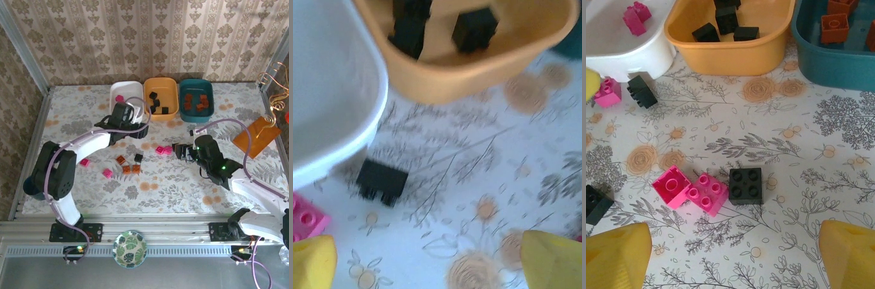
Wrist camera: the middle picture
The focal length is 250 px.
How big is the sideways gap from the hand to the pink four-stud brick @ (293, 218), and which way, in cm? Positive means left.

8.9

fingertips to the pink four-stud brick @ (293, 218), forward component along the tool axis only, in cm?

6.1

